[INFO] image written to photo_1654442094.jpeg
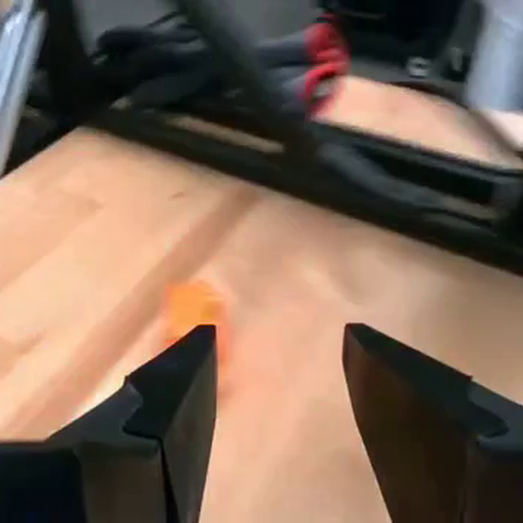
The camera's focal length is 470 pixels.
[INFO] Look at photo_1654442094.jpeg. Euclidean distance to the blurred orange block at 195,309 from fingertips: 0.131 m
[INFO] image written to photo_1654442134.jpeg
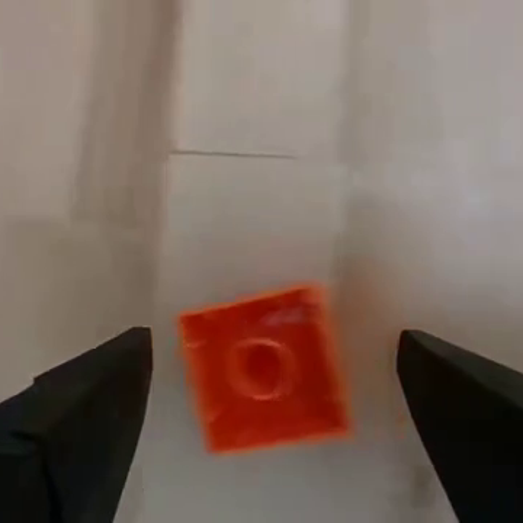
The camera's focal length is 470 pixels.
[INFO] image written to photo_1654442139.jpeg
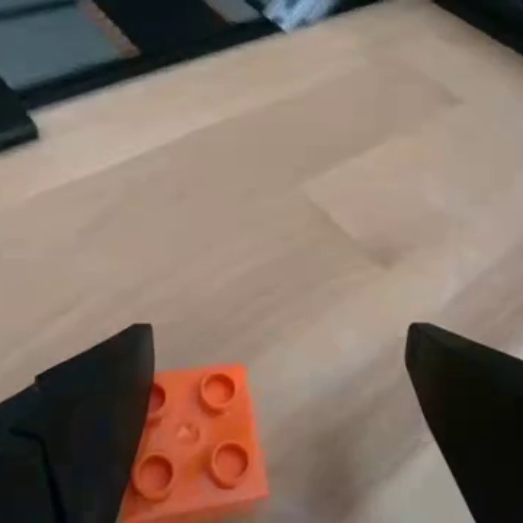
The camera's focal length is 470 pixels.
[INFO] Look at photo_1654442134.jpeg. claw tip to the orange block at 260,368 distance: 0.010 m
